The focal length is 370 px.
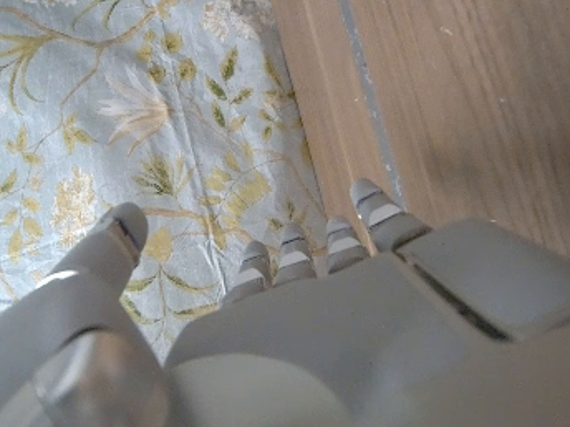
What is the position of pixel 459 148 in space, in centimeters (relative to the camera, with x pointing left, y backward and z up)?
(-8.6, -19.7, 3.1)

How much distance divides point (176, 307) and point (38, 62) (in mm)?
392

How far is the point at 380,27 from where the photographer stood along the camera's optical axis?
239 millimetres

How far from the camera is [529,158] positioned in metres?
0.156

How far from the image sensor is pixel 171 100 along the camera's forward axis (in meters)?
0.513

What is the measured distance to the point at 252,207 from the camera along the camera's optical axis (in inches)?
19.73

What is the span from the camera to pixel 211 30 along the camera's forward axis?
1.754ft

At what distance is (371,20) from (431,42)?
0.231 ft

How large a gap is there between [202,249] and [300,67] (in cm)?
25.1

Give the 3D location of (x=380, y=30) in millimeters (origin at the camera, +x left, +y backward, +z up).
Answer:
(-59, -241, 109)

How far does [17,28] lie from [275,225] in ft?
1.590

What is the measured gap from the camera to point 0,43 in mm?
498

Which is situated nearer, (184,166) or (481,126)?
(481,126)

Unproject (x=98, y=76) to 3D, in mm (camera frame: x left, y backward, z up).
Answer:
(276, -502, 186)

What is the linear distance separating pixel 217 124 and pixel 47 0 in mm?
341

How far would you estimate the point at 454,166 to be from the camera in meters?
0.206

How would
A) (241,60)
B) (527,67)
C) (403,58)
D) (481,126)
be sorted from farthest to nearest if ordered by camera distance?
(241,60)
(403,58)
(481,126)
(527,67)

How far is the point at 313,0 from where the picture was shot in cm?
35.0

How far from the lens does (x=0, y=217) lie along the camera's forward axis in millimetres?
480

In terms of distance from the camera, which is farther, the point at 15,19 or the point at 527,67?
the point at 15,19

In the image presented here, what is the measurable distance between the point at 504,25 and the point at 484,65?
0.018 metres

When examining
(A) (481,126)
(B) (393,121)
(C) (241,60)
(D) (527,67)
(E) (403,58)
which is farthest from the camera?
(C) (241,60)

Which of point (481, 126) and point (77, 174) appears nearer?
point (481, 126)
